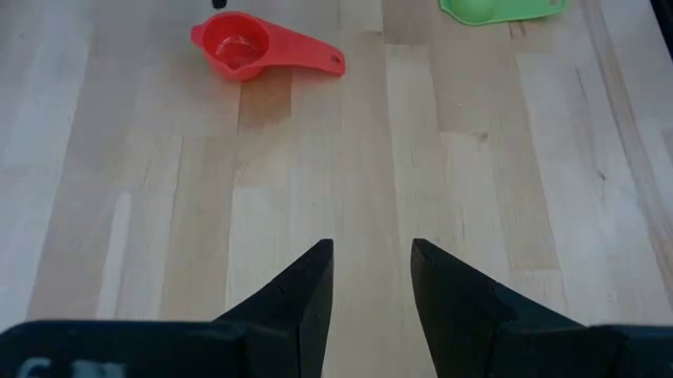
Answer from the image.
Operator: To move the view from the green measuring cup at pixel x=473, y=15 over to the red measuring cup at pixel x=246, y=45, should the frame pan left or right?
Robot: left
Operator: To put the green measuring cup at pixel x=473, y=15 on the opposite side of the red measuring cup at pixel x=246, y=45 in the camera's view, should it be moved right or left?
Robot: left
